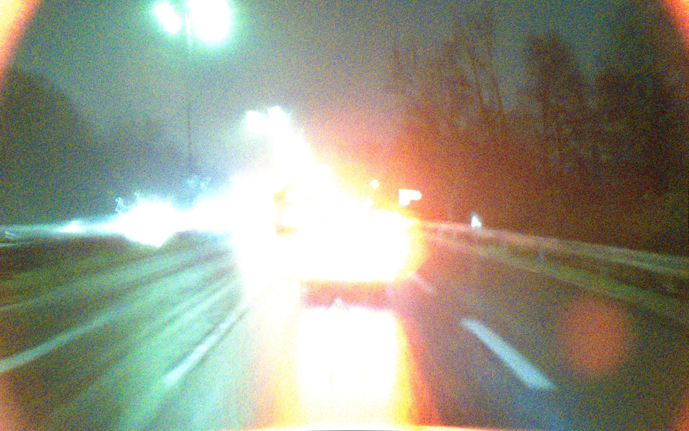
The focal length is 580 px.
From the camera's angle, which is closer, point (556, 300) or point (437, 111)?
point (556, 300)

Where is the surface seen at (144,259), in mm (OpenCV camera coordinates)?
(-5782, 1270, 16279)

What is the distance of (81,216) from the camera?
37414 mm

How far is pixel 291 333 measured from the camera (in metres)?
7.17

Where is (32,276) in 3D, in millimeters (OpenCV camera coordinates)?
(-6284, 1205, 11470)

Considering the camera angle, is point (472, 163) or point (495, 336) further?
point (472, 163)

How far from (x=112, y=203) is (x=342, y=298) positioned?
4894cm

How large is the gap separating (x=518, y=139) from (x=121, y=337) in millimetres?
30467

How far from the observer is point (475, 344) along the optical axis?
6.72 metres

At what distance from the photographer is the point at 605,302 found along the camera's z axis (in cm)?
987

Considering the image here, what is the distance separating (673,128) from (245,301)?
27.7 ft

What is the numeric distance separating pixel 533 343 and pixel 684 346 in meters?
1.70

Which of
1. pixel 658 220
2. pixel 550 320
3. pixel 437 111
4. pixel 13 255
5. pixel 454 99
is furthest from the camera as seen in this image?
pixel 437 111

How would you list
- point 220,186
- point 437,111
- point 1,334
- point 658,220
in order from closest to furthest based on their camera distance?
point 1,334, point 658,220, point 220,186, point 437,111

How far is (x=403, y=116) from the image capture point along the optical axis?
3641 centimetres

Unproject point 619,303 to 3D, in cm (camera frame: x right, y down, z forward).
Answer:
(458, 148, 986)

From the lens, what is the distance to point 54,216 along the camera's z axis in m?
42.1

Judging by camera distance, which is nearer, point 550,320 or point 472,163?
point 550,320

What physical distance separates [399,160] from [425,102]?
19.2 m

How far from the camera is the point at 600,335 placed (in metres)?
7.25

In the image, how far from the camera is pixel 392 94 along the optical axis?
36143mm

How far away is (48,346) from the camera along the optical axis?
6.35 meters

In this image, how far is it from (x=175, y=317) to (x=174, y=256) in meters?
9.61
